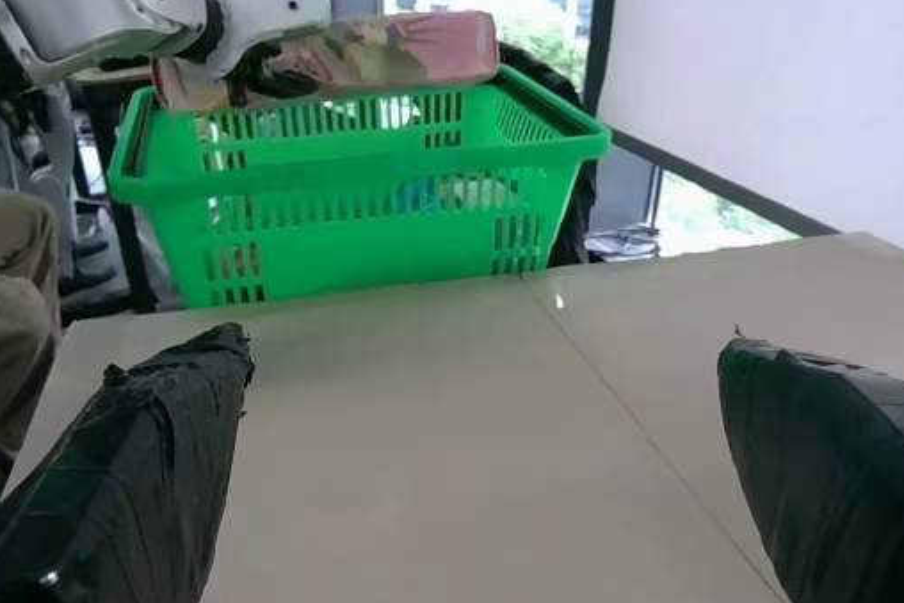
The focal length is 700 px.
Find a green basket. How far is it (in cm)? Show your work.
Pixel: (230, 209)
Endpoints: (126, 201), (576, 174)
Size in pixels = sqrt((576 - 126)^2 + (201 - 174)^2) = 451 px
Actual size ≈ 37.2 cm
Depth = focal length * actual size / size in pixels = 700 * 37.2 / 451 = 57.7 cm
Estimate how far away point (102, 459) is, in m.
0.064
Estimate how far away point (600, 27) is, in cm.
121.3
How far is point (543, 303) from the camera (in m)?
0.590
